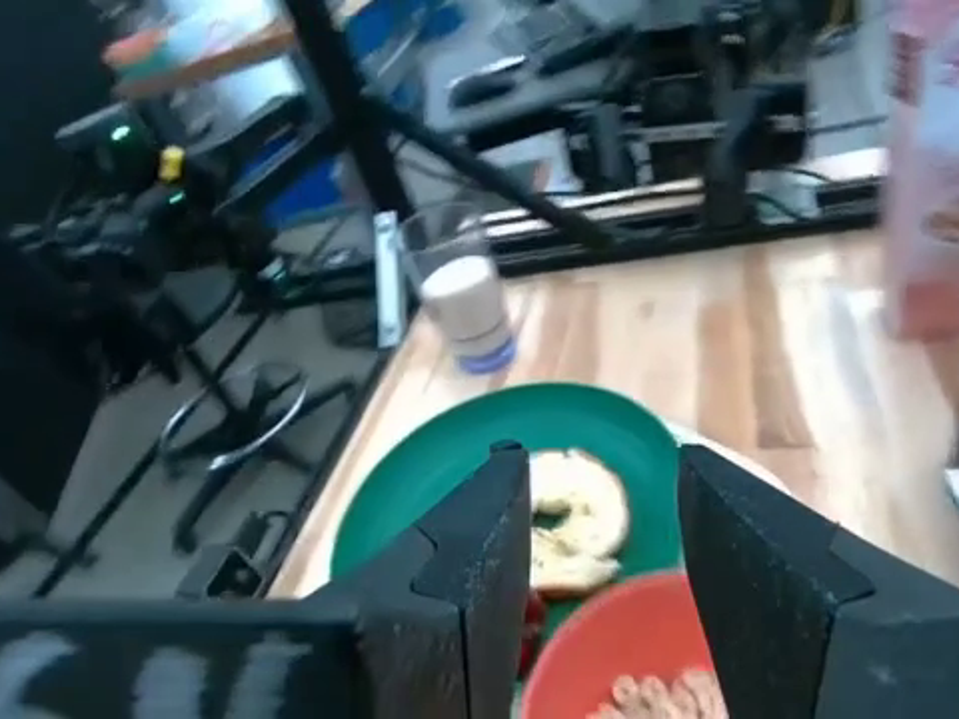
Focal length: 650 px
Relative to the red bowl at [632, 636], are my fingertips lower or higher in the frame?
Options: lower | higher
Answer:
higher
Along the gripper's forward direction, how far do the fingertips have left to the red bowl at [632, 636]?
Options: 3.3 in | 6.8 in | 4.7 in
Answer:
6.8 in
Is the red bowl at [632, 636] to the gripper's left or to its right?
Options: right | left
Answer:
right
